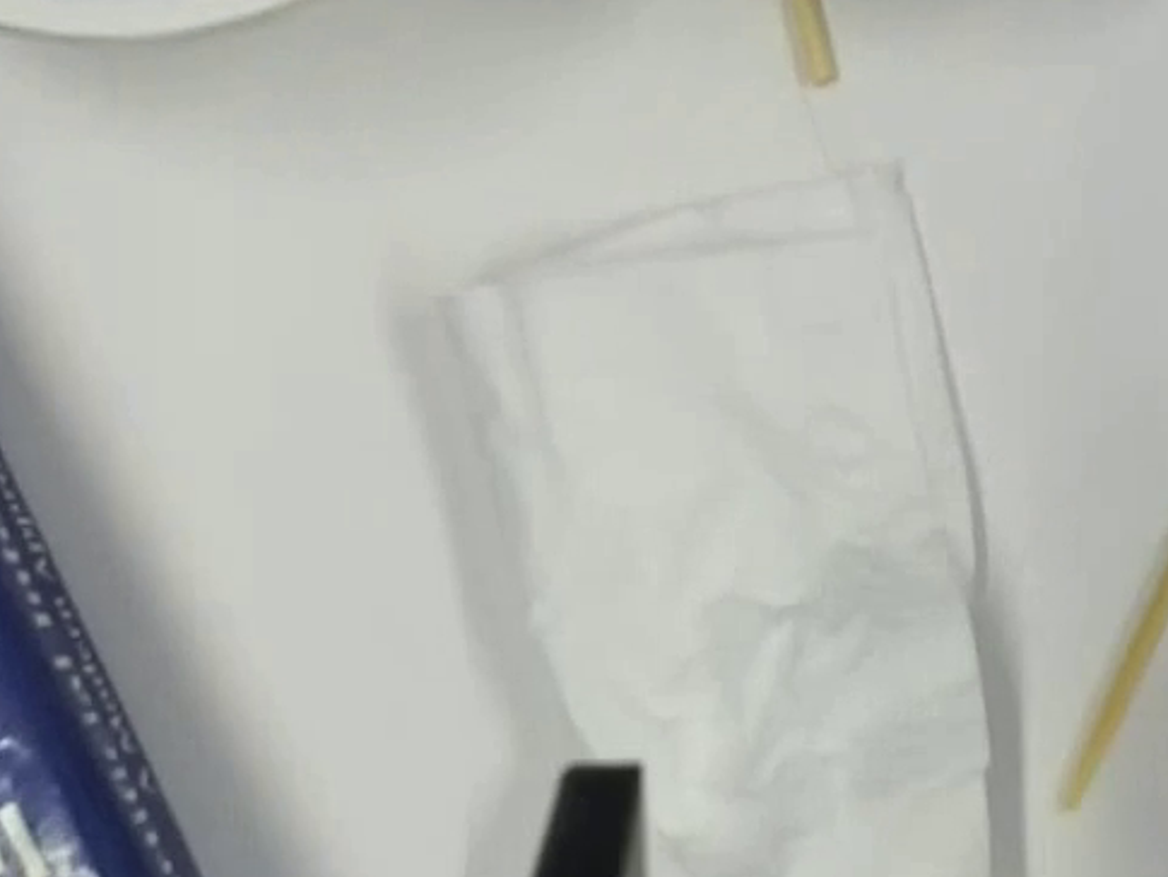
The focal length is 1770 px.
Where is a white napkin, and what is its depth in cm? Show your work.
Pixel: (714, 398)
Edges: (576, 746), (973, 638)
Span in the image = sqrt((973 - 576)**2 + (746 - 638)**2) = 411 px
Physical span ~ 9.1 cm
Distance = focal length * physical span / span in the image = 1770 * 9.1 / 411 = 39.2 cm
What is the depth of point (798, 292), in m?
0.381
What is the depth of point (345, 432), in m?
0.373
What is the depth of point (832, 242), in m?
0.381
